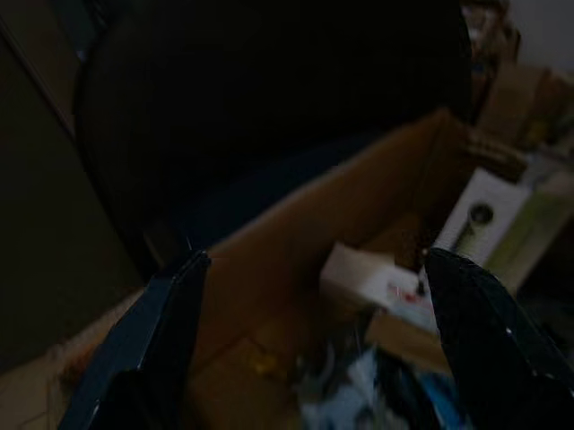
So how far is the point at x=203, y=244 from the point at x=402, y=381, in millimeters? Around 223 millimeters.
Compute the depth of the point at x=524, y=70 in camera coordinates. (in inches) Around 34.8 inches.
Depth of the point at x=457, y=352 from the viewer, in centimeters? Around 9.0 centimeters.
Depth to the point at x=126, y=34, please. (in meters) Around 0.289 meters.
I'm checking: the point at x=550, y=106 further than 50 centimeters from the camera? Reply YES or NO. YES.
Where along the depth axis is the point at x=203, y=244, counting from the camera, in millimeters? Around 332 millimeters.
